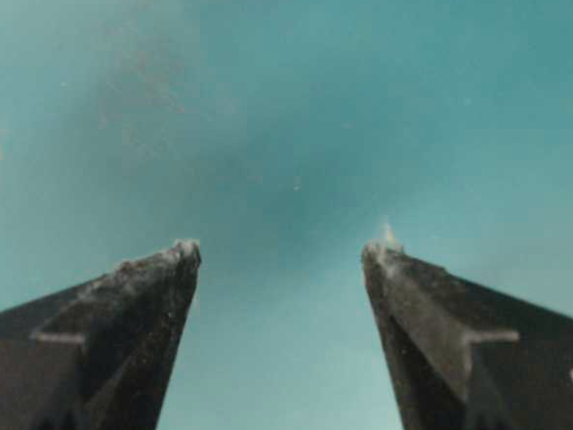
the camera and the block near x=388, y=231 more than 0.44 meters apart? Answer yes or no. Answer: no
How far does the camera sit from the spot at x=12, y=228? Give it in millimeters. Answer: That's 318 millimeters.
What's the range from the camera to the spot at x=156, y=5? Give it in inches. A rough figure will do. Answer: Close to 13 inches.
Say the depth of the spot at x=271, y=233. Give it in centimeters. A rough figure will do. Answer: Estimated at 30 centimeters.
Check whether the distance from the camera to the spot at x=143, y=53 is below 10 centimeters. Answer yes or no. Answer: no
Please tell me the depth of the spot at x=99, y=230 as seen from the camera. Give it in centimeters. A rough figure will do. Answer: 31 centimeters, roughly.
